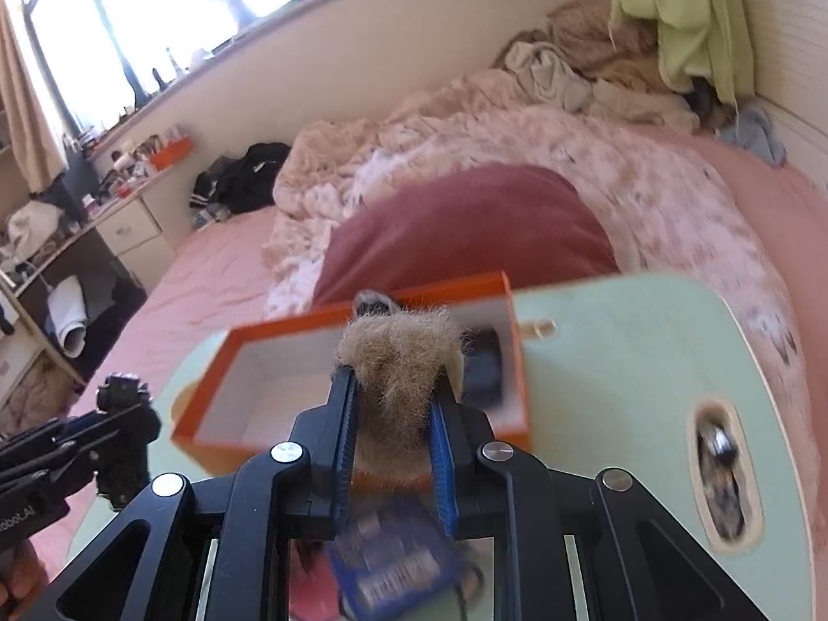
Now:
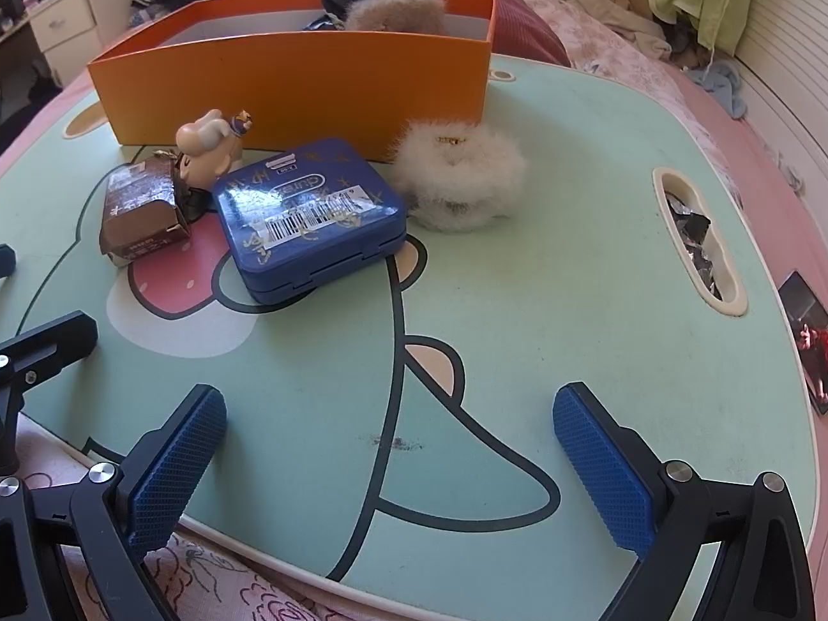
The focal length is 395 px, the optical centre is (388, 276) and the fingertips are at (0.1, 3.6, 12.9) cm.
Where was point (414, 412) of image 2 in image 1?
out of view
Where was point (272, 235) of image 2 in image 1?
[375, 597]
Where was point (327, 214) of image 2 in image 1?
[408, 580]
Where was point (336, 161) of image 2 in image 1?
[408, 523]
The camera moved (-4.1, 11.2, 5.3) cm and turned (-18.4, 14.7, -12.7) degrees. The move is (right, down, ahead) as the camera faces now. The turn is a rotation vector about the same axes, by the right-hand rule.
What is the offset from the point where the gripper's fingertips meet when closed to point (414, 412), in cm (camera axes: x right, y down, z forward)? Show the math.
In image 1: out of view, so can't triangulate
Estimated depth ≈ 11.3 cm
Right of the camera ≈ 0.8 cm
Down from the camera ≈ 4.1 cm
From the fingertips = (right, down, depth) − fingertips = (0.8, 4.1, 11.3) − (0.1, 3.6, 12.9) = (0.7, 0.5, -1.6) cm
Between the fingers? yes
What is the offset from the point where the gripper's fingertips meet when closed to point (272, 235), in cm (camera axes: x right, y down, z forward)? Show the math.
In image 1: (375, 597)
Lens distortion: too large to triangulate
Estimated depth ≈ 13.0 cm
Right of the camera = (x − centre x) × depth / focal length = (272 − 388) × 13.0 / 395 = -3.8 cm
Down from the camera = (y − centre y) × depth / focal length = (235 − 276) × 13.0 / 395 = -1.3 cm
From the fingertips = (right, down, depth) − fingertips = (-3.8, -1.3, 13.0) − (0.1, 3.6, 12.9) = (-3.9, -4.9, 0.1) cm
Between the fingers? no
